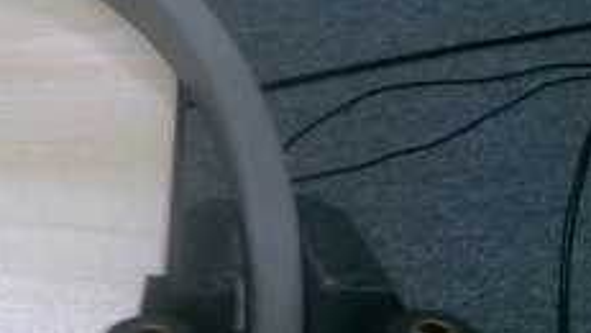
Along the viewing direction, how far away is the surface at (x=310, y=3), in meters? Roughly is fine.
1.01m.
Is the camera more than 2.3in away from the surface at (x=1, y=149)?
Yes.
